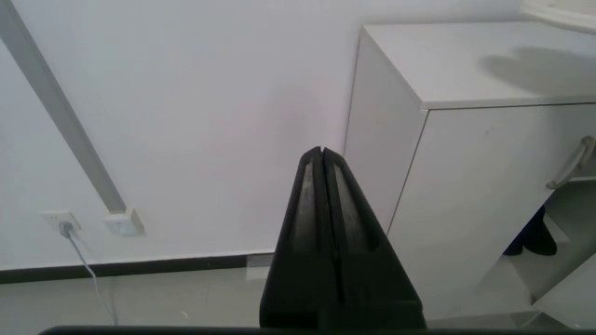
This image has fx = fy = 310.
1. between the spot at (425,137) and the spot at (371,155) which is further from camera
The spot at (371,155)
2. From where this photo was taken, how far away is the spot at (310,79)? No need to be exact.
21 in
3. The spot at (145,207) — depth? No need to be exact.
27 in
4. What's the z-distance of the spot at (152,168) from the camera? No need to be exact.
24 in
